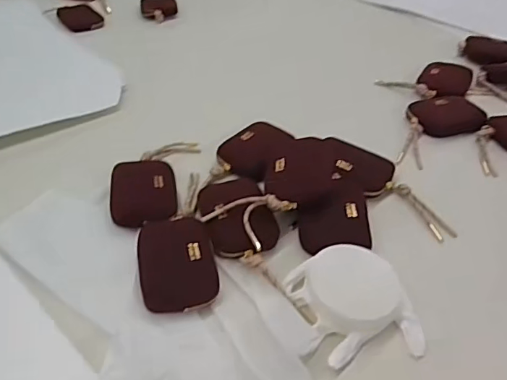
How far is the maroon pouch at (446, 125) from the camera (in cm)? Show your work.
Edge pixels: (396, 165), (480, 108)
Actual size ≈ 16.1 cm
Apparent size = √((480 - 396)² + (165 - 108)²) = 102 px
Focal length ≈ 470 px
Depth = focal length × actual size / apparent size = 470 × 16.1 / 102 = 74.2 cm
